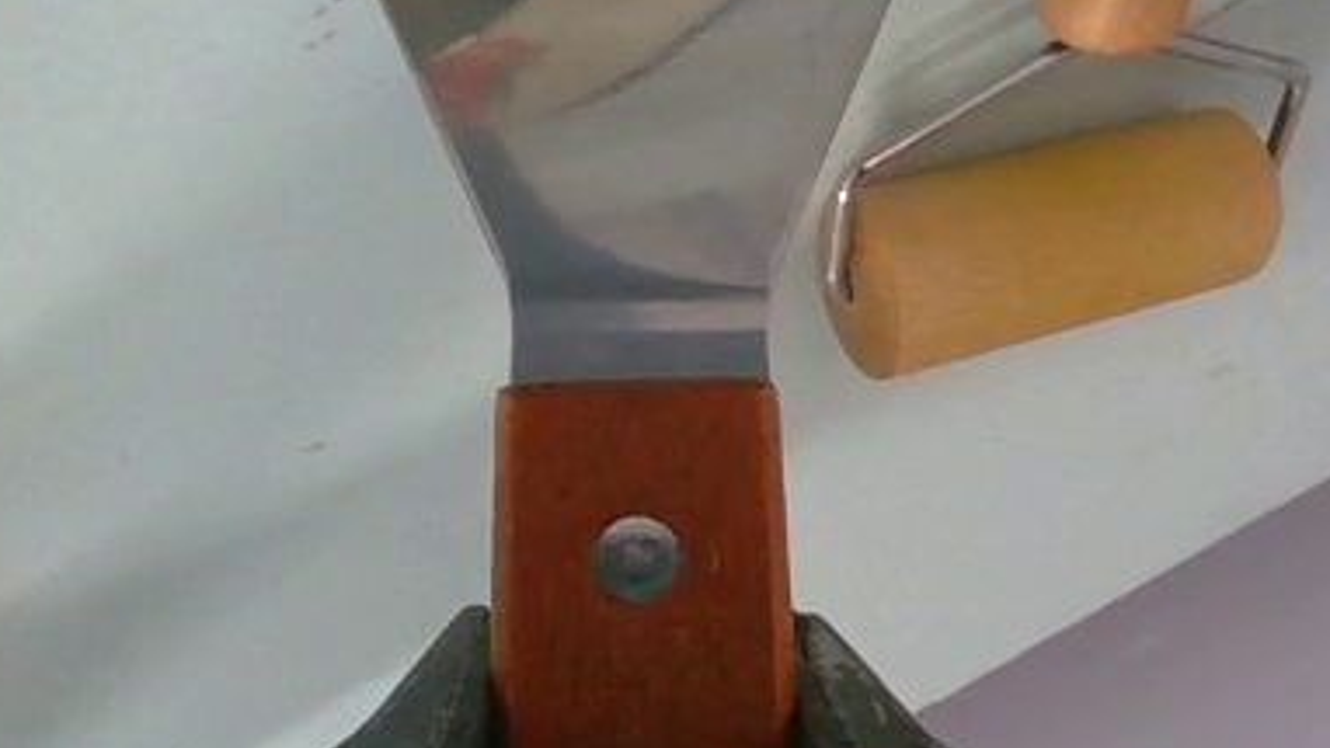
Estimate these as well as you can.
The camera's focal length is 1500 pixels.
object length the wooden roller located at (1028, 245): 9.6 cm
estimated width of the wooden roller located at (1028, 245): 3.8 cm
depth to the wooden roller located at (1028, 245): 30.4 cm
